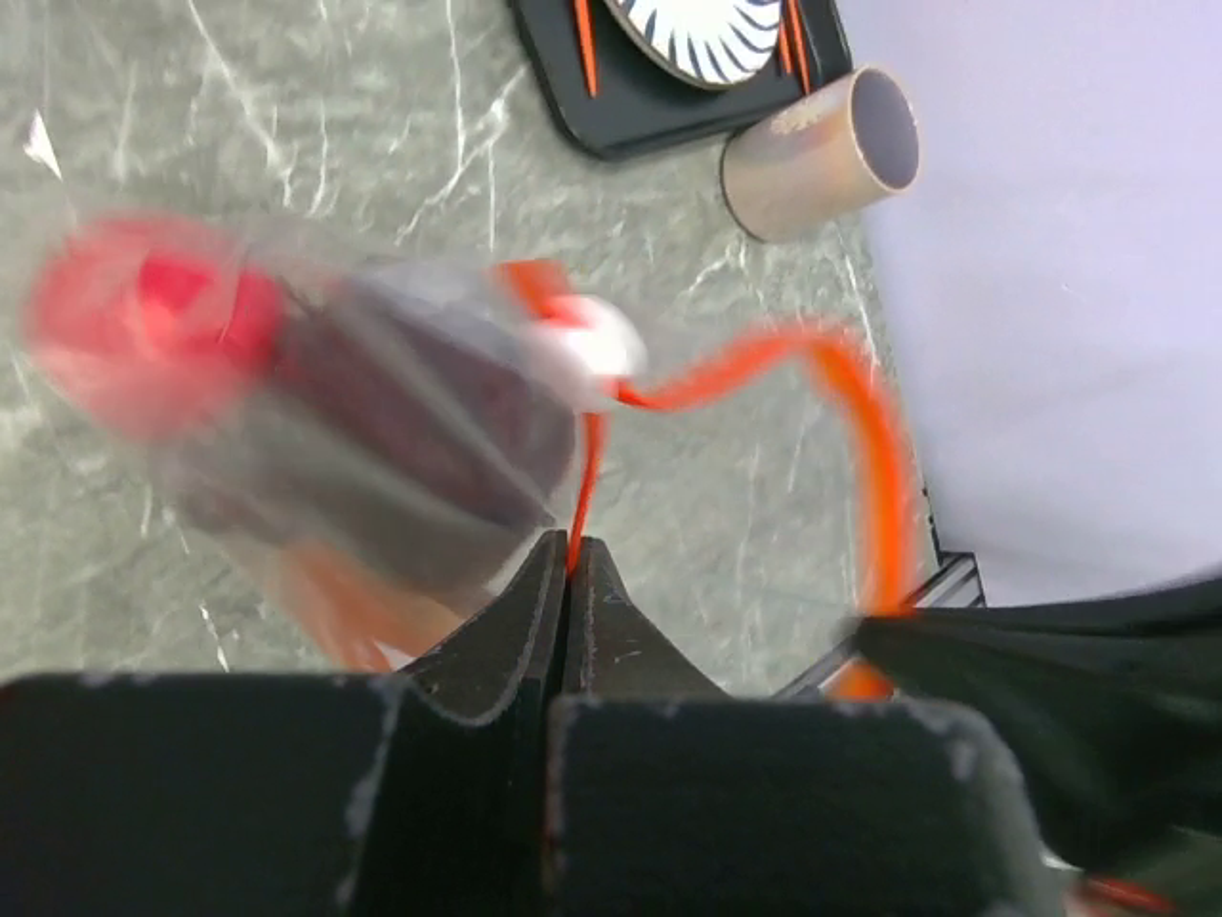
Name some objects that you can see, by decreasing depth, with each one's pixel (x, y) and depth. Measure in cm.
- blue and white plate: [709, 44], 55.1 cm
- black tray: [638, 109], 51.4 cm
- beige ceramic cup: [852, 144], 47.6 cm

